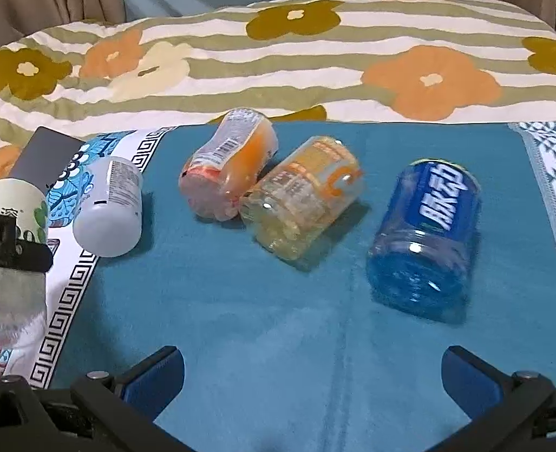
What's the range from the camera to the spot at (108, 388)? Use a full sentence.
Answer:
The range from the camera to the spot at (108, 388) is 4 in.
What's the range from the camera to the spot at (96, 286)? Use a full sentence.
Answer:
The range from the camera to the spot at (96, 286) is 13 in.
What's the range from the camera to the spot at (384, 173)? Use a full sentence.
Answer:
The range from the camera to the spot at (384, 173) is 13 in.
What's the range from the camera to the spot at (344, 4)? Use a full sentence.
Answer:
The range from the camera to the spot at (344, 4) is 39 in.
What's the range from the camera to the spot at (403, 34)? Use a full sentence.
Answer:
The range from the camera to the spot at (403, 34) is 34 in.
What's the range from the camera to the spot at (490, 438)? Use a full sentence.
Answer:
The range from the camera to the spot at (490, 438) is 2 in.
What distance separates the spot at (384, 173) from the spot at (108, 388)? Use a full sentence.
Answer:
As the crow flies, the spot at (384, 173) to the spot at (108, 388) is 12 in.
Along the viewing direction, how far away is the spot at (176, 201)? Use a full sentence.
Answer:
From where the picture was taken, the spot at (176, 201) is about 14 in away.
